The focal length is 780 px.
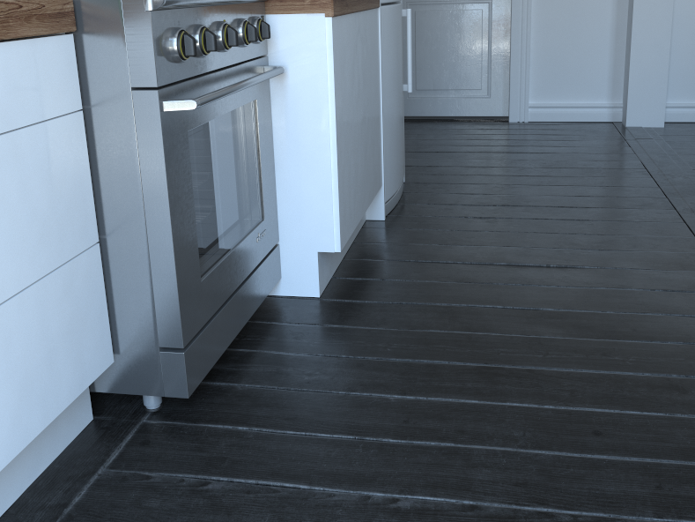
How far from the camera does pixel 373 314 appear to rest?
219 cm

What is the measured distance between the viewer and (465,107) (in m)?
5.07

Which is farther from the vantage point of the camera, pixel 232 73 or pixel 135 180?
pixel 232 73

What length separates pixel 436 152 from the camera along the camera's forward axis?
4185 mm

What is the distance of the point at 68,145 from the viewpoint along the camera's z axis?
1433mm

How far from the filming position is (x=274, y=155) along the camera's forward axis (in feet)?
7.18

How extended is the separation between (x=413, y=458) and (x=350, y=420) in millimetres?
190

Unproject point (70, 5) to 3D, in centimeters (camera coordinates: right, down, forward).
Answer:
(-51, -47, 140)

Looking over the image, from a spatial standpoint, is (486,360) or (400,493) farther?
(486,360)

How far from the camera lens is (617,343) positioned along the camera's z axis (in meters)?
1.96

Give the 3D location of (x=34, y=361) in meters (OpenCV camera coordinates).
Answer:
(-0.54, 0.17, 1.38)

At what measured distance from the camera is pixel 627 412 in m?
1.66

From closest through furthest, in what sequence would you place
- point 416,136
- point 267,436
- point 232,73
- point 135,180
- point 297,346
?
1. point 135,180
2. point 267,436
3. point 232,73
4. point 297,346
5. point 416,136

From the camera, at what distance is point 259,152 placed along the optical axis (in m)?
2.06

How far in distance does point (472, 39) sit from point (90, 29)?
12.6ft

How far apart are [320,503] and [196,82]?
34.4 inches

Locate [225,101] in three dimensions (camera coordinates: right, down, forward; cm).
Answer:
(-29, -37, 179)

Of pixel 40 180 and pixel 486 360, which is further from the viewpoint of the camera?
pixel 486 360

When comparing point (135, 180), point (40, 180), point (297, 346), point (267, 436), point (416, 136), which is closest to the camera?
point (40, 180)

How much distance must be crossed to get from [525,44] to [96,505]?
13.5 ft

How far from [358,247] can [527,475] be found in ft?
4.49

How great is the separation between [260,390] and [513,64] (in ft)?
11.9

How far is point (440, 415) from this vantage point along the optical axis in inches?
66.0
